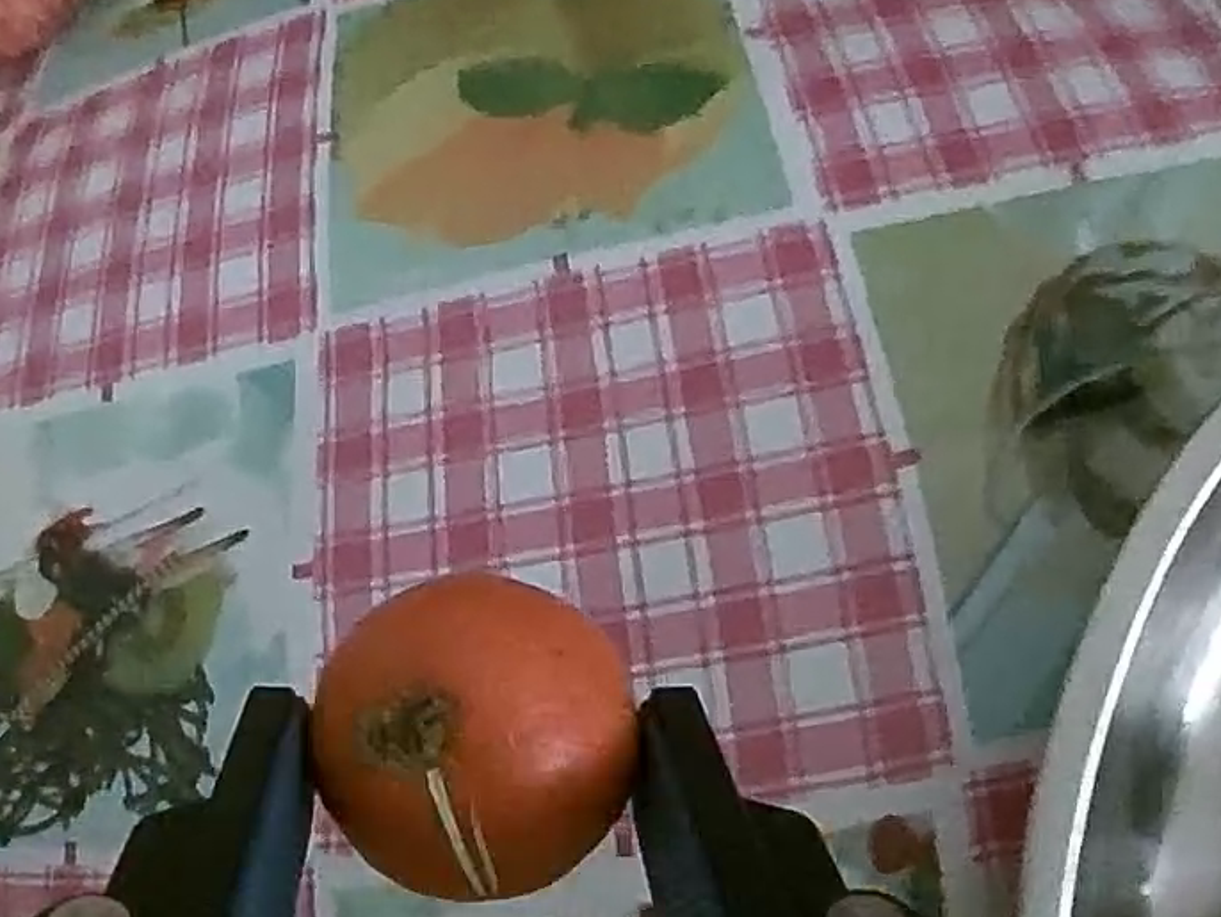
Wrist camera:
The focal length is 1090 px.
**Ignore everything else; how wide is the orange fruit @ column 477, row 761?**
My estimate is 1.3 in.

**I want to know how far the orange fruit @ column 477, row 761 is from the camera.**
4.0 in from the camera.

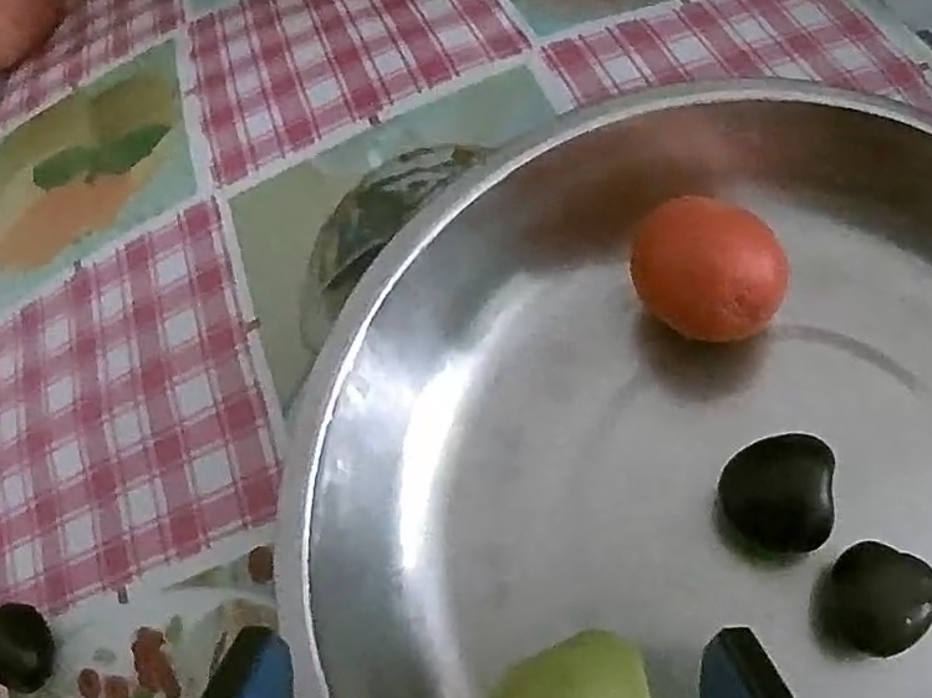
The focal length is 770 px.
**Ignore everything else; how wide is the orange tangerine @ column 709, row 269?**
My estimate is 1.6 in.

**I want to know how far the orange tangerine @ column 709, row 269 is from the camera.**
6.7 in from the camera.

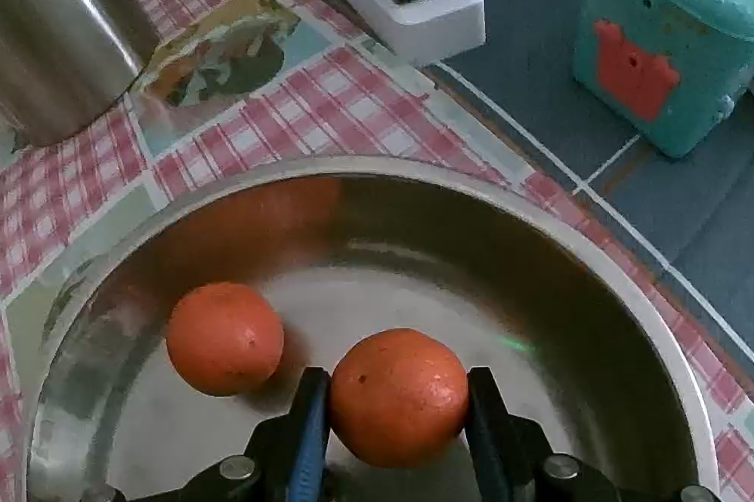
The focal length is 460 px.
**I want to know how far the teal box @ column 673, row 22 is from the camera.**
4.9 in from the camera.

